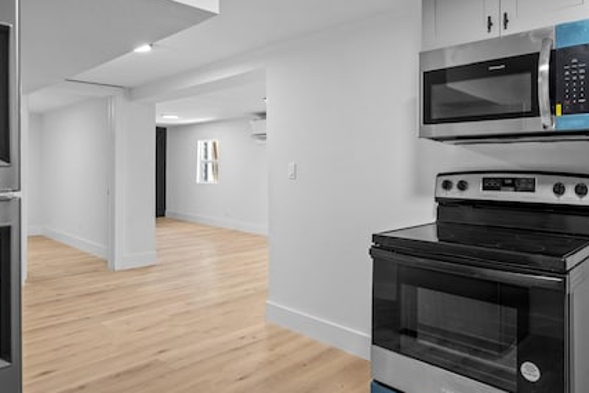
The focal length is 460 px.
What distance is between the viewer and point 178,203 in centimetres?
1061

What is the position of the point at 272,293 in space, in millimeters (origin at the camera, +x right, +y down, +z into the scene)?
(-155, 727, 3550)

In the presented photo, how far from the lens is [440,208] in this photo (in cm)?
235

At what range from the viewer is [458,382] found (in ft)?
5.48

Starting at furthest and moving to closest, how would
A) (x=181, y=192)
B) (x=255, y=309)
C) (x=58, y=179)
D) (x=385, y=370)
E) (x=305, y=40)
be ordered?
(x=181, y=192), (x=58, y=179), (x=255, y=309), (x=305, y=40), (x=385, y=370)

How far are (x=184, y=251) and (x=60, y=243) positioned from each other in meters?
2.25

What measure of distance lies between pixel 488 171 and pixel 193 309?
275 cm

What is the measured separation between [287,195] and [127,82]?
2.78 metres

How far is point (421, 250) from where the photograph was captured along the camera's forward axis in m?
1.75

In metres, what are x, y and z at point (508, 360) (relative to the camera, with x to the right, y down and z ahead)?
(0.75, 0.58, 1.57)

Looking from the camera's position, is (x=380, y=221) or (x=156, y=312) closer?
(x=380, y=221)

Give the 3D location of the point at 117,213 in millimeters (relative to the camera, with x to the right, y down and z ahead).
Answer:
(-2010, 178, 5531)

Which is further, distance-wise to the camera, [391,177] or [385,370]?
[391,177]

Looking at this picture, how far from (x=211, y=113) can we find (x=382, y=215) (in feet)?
19.3

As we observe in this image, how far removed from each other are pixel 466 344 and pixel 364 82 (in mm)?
1696

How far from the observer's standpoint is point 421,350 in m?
1.79

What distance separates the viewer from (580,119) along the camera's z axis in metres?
1.52

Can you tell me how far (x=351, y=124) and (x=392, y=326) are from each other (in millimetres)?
1429

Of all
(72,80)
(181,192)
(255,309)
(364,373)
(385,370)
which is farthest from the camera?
(181,192)

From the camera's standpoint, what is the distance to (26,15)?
1838mm

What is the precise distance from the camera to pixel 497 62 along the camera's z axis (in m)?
1.76

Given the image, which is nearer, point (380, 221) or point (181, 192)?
point (380, 221)

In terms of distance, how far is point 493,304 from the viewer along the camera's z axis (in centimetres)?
159
